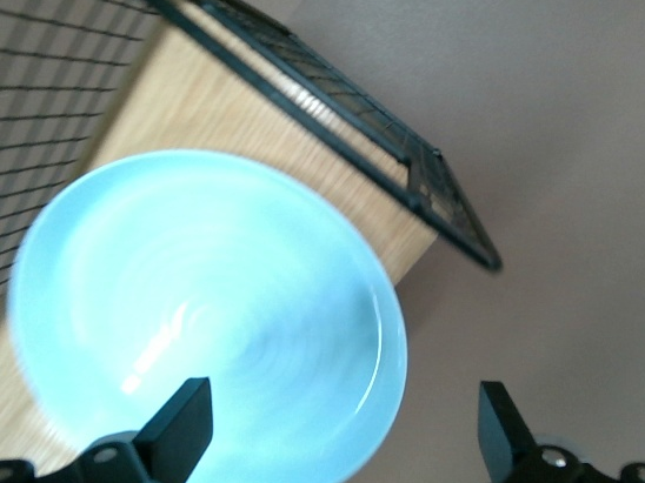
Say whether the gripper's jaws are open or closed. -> open
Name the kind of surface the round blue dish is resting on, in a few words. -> a light wood surface
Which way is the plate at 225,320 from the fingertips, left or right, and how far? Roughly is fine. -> 6 cm left
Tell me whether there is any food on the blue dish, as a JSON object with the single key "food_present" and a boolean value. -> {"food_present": false}
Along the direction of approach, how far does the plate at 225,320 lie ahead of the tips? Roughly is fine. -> 5 cm
